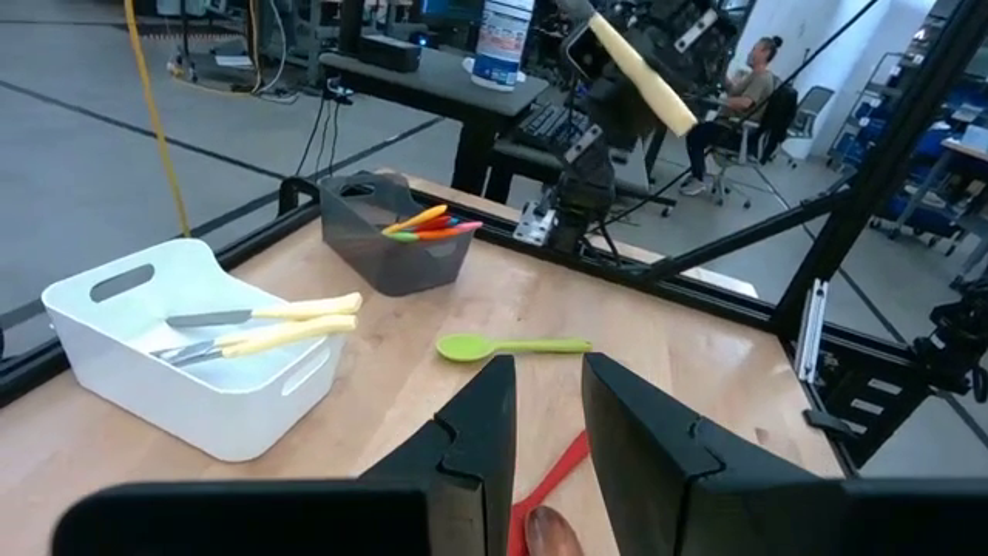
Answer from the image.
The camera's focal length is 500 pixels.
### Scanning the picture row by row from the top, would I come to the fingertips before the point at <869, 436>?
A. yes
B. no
A. yes

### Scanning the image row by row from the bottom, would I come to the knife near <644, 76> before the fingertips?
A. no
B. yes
A. no

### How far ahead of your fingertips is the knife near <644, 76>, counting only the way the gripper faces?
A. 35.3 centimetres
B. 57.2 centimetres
A. 35.3 centimetres

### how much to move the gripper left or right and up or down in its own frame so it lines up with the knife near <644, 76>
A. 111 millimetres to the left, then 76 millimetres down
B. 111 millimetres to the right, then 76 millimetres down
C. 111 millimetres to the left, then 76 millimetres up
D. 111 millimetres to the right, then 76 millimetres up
D. 111 millimetres to the right, then 76 millimetres up

